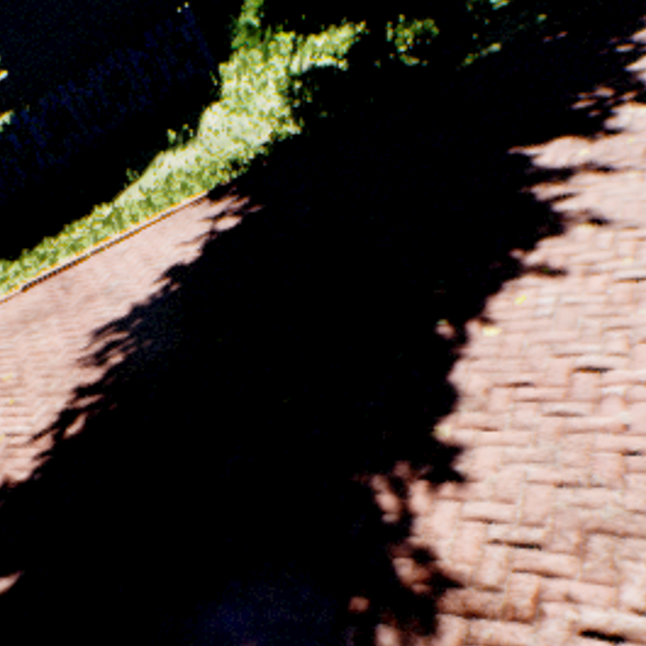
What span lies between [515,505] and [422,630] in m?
0.98

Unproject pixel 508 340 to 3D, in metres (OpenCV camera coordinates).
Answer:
(1.30, 0.19, 6.12)

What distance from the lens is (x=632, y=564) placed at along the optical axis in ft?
13.1

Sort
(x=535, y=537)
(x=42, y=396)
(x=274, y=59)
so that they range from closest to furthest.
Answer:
(x=535, y=537), (x=42, y=396), (x=274, y=59)

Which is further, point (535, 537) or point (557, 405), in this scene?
point (557, 405)

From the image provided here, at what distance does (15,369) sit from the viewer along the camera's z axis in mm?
8708

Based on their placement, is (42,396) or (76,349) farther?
(76,349)

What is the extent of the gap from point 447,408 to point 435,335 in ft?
3.40

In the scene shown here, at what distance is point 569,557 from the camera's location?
13.5 ft

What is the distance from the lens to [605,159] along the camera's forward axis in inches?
335

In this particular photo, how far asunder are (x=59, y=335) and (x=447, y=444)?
18.5 feet

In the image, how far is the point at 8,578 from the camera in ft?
17.2

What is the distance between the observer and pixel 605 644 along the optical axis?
3611 mm

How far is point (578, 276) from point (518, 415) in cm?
180

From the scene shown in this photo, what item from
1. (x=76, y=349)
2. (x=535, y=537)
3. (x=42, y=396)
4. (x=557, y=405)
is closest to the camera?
(x=535, y=537)

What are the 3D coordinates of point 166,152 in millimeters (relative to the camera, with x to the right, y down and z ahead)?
(-2881, -2944, 14413)

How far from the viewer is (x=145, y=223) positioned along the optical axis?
11.7 meters

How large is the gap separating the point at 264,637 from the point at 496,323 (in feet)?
10.6

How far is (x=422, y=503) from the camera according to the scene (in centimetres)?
477

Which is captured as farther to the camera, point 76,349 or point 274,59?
point 274,59

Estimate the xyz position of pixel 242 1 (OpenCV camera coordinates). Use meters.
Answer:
(-1.93, -6.74, 18.29)

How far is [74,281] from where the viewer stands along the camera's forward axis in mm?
10735

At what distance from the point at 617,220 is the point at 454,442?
3045 millimetres
